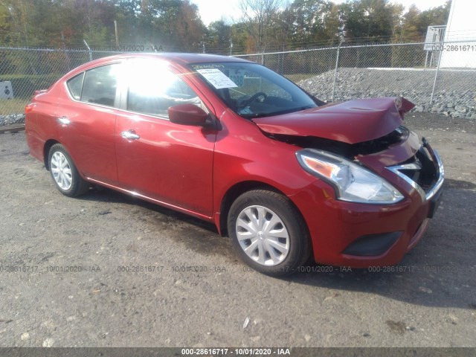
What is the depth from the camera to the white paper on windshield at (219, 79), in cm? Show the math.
Edges: (196, 70), (237, 87)
True size across the view ≈ 40.4 cm
Size in pixels = √((237 − 196)² + (87 − 70)²) = 44 px
Focal length ≈ 400 px
Depth = focal length × true size / size in pixels = 400 × 40.4 / 44 = 367.3 cm
